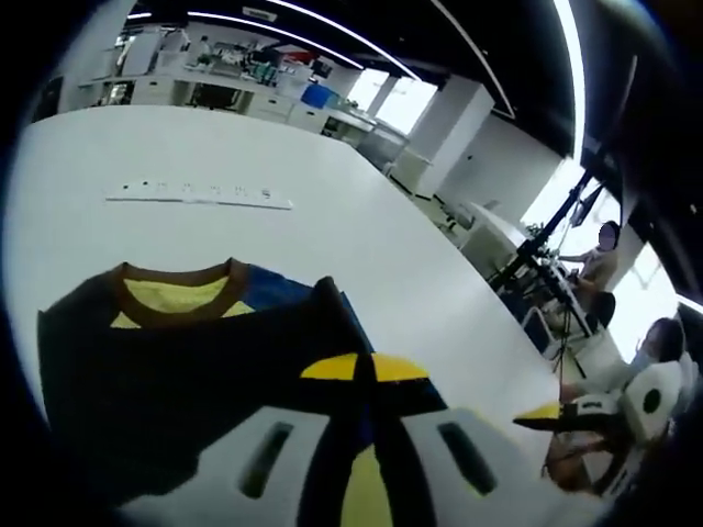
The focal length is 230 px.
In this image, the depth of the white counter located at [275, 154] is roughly 0.48m.
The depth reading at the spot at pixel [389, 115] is 5.24m.
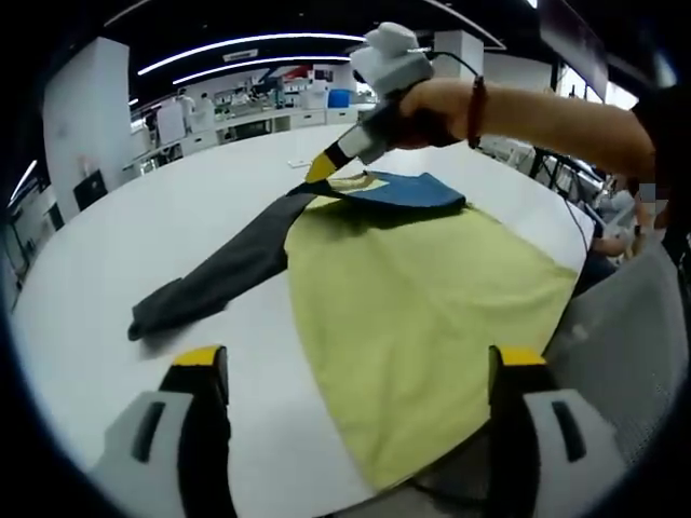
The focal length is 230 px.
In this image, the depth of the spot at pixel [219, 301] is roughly 0.21m.
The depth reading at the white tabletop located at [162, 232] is 0.31m.
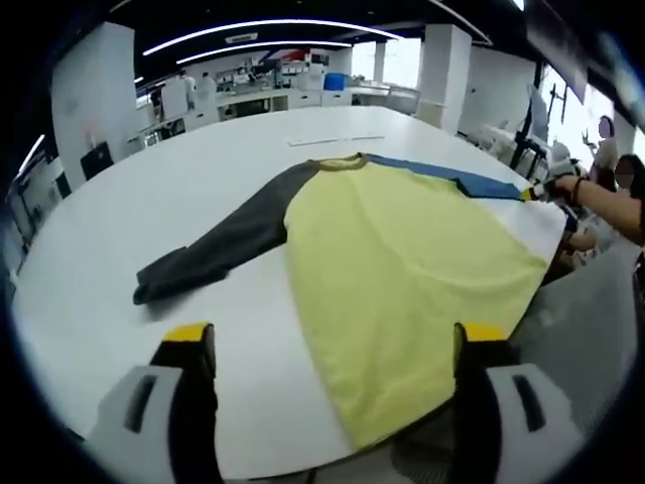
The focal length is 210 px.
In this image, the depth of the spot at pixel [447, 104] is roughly 3.24m.
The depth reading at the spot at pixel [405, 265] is 0.24m.
